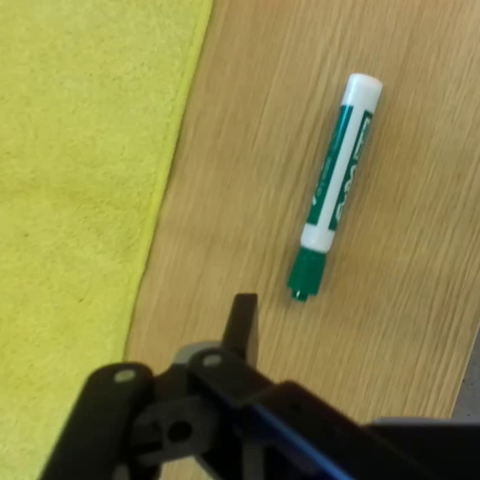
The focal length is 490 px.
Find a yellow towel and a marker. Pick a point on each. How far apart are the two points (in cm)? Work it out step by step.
Yellow towel: at (17, 201), depth: about 25.2 cm
Marker: at (336, 176), depth: about 25.7 cm
Offset across the image: about 16.5 cm
Depth offset = 25.7 - 25.2 = 0.5 cm
Total distance = sqrt(offset across the image^2 + depth offset^2) = sqrt(16.5^2 + 0.5^2) = 16.5 cm
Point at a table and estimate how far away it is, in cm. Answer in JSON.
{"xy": [423, 201], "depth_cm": 27.6}
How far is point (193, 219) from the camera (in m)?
0.266
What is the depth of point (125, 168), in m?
0.255
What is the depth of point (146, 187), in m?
0.258
